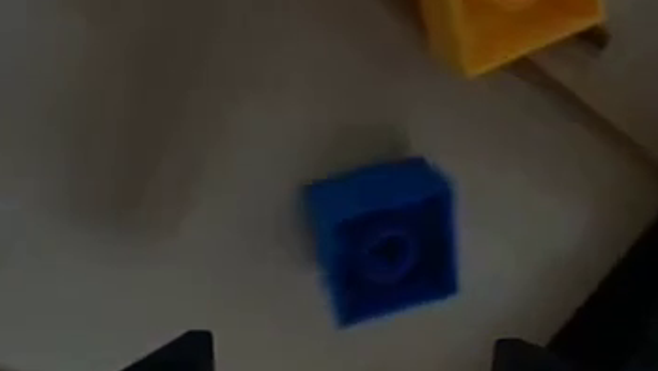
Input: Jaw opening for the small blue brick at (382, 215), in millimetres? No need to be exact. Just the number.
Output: 33
